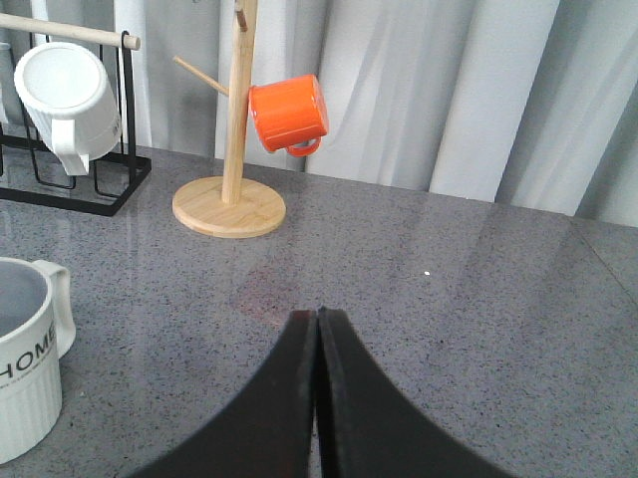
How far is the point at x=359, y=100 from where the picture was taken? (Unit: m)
0.652 m.
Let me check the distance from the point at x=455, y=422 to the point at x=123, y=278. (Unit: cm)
31.2 cm.
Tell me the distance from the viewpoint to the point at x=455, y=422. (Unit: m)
0.374 m.
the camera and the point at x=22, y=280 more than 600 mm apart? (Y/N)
N.
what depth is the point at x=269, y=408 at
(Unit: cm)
7.3 cm.
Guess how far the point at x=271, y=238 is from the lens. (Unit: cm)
55.3 cm.
